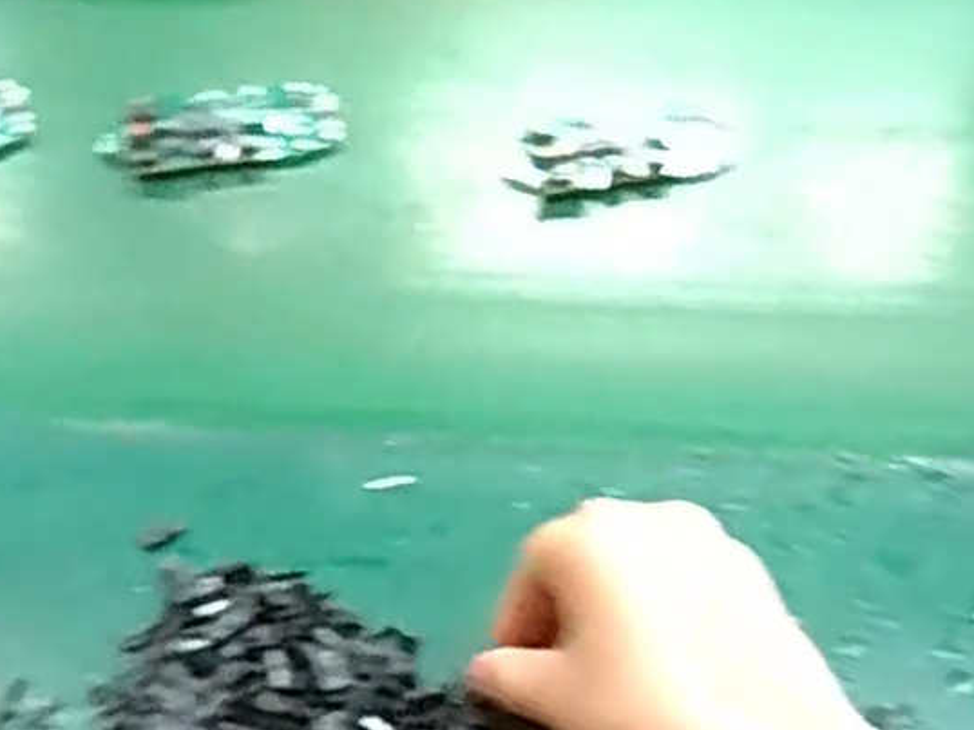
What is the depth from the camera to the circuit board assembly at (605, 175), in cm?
57.0
